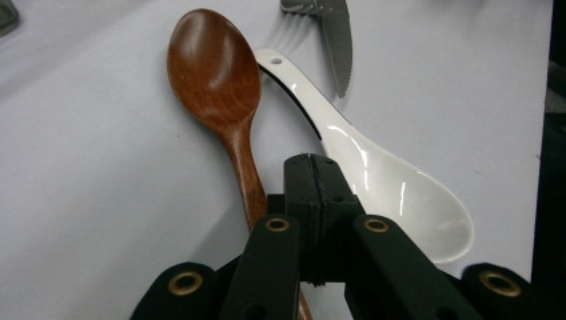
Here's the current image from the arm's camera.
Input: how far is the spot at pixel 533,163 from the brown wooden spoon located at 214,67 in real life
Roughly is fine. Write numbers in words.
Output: eighteen centimetres
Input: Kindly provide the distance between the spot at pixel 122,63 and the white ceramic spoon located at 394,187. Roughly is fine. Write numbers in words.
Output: fourteen centimetres
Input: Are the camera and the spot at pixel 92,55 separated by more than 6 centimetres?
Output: yes
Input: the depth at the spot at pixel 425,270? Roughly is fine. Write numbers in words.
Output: six centimetres
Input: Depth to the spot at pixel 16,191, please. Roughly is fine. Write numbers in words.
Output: eleven centimetres
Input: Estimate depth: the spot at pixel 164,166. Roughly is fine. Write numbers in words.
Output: twelve centimetres
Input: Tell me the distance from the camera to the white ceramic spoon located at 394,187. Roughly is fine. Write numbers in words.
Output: thirteen centimetres
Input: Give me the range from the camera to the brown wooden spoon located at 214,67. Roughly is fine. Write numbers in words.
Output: fourteen centimetres
